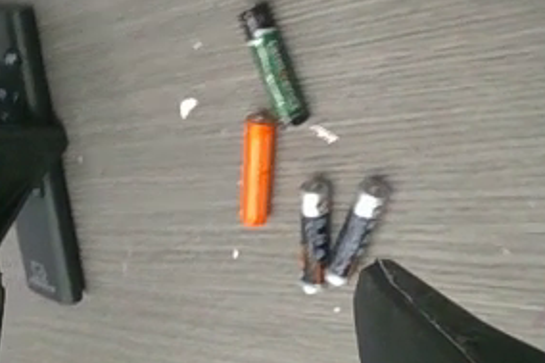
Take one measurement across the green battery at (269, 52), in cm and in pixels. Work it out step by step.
True size ≈ 4.2 cm
Edges: (253, 9), (296, 124)
Size in the image = sqrt((296 - 253)^2 + (124 - 9)^2) = 123 px
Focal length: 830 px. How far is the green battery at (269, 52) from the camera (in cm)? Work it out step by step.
Distance from the camera = focal length * true size / size in the image = 830 * 4.2 / 123 = 28.3 cm
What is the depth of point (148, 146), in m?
0.353
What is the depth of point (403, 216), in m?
0.275
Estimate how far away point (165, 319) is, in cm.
39.0
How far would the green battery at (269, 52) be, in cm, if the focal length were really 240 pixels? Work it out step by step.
Distance from the camera = focal length * true size / size in the image = 240 * 4.2 / 123 = 8.2 cm
